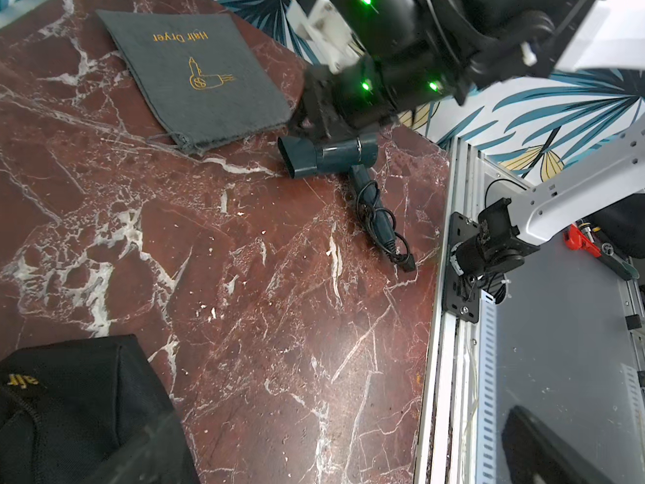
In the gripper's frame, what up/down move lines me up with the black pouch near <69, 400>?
It's 12.1 cm down in the gripper's frame.
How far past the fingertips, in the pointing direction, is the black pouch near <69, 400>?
It's 10.1 cm.
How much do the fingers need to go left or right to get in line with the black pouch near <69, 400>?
Maybe 20.0 cm left.
